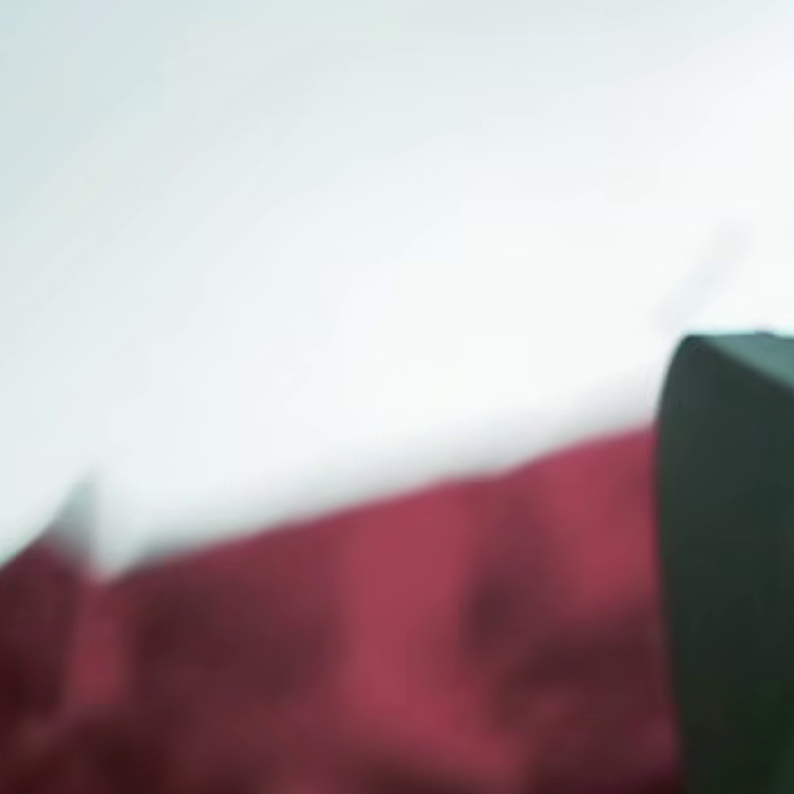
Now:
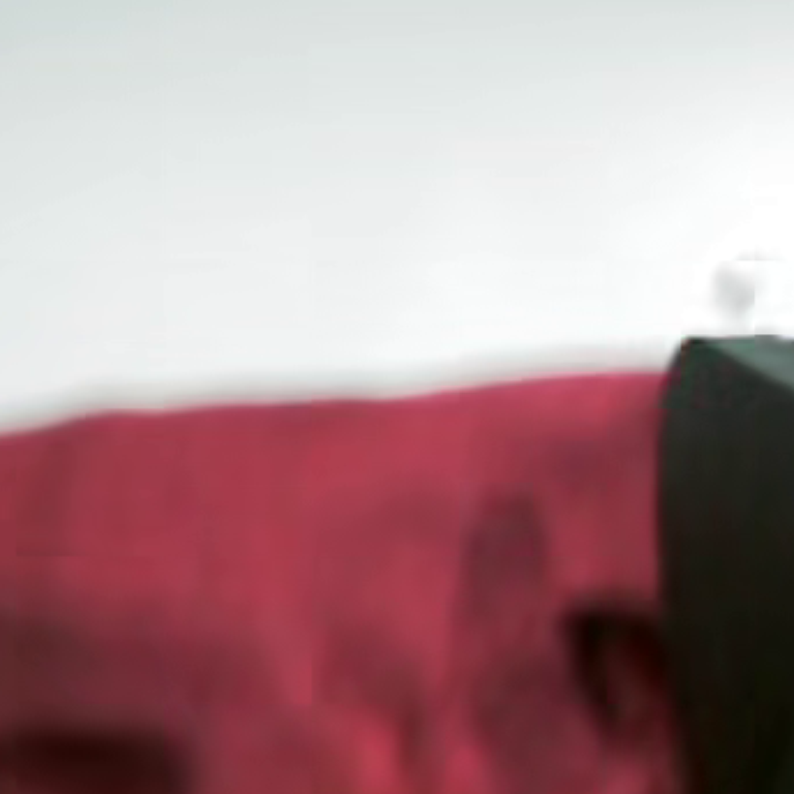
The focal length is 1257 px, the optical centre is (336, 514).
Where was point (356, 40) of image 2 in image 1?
[350, 89]
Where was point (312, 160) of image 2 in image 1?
[332, 217]
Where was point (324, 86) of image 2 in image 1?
[331, 142]
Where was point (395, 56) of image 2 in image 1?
[384, 98]
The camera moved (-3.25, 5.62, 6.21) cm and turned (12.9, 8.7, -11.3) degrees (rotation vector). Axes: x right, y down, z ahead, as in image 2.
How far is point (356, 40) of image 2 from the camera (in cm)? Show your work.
Same point in image 1: (350, 89)
Lens distortion: small
Without the rotation = (350, 89) rotated by (-12.9, -8.7, 11.3) degrees = (215, 376)
Disparity in y = 376 − 40 = 336 px
Pixels from centre = 376 − 514 = -138 px
Depth = (focal length × move down − pixels from centre × move ahead) / disparity = (1257 × 5.62 − (-138) × 6.21) / 336 = (7064.34 − (-856.98)) / 336 = 7921.32 / 336 = 23.6 cm
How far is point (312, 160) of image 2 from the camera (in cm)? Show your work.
Same point in image 1: (332, 217)
Lens distortion: small
Without the rotation = (332, 217) rotated by (-12.9, -8.7, 11.3) degrees = (173, 489)
Disparity in y = 489 − 160 = 329 px
Pixels from centre = 489 − 514 = -25 px
Depth = (focal length × move down − pixels from centre × move ahead) / disparity = (1257 × 5.62 − (-25) × 6.21) / 329 = (7064.34 − (-155.25)) / 329 = 7219.59 / 329 = 21.9 cm
